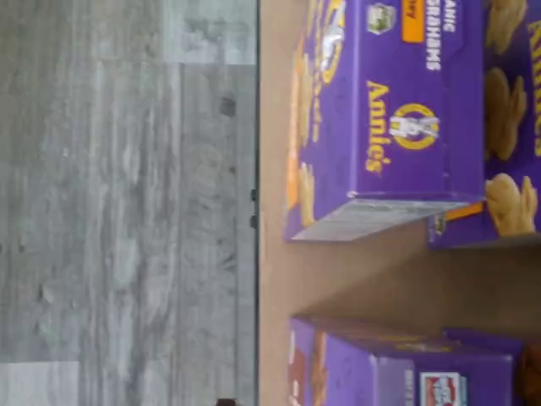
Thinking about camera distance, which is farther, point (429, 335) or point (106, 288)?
point (106, 288)

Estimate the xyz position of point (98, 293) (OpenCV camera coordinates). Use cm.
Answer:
(-14.3, 6.5, 40.9)

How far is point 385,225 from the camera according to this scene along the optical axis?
0.816 ft

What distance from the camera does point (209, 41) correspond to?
44.8cm

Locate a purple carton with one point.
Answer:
(396, 371)

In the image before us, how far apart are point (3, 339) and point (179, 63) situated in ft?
0.87

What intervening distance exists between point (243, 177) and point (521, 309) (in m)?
0.24

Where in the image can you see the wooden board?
(275, 254)

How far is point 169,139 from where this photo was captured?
1.419 feet

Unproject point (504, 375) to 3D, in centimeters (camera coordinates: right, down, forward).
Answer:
(7.2, 5.2, 16.3)

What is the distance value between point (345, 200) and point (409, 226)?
209 millimetres

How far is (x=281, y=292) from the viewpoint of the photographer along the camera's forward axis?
1.177ft

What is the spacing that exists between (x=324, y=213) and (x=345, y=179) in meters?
0.04

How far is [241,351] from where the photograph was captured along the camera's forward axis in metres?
0.42

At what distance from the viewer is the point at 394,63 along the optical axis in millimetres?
173

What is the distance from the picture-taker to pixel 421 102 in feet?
0.56

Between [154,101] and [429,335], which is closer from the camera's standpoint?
[429,335]

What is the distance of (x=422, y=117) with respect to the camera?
0.17m

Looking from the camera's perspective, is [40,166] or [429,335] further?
[40,166]
